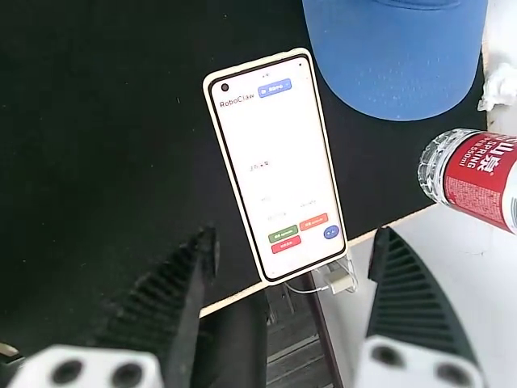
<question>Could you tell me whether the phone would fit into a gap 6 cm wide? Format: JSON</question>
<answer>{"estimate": false}</answer>
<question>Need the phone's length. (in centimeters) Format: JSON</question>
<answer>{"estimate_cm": 16.5}</answer>
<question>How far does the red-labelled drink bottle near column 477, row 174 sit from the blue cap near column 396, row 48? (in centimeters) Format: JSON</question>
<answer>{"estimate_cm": 10.3}</answer>
